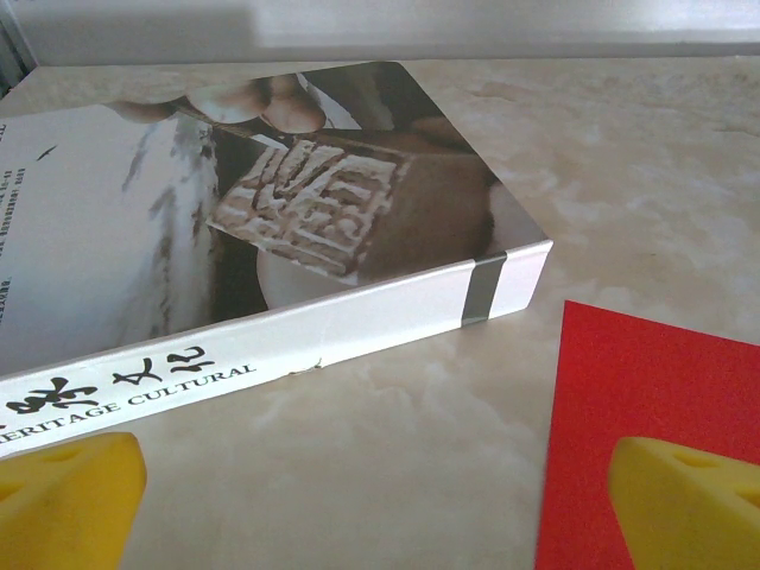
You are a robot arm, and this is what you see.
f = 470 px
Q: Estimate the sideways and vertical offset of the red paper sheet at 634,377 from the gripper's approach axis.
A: 101 millimeters right; 38 millimeters down
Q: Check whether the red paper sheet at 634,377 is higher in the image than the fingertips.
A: yes
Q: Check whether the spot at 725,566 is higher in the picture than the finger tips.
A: no
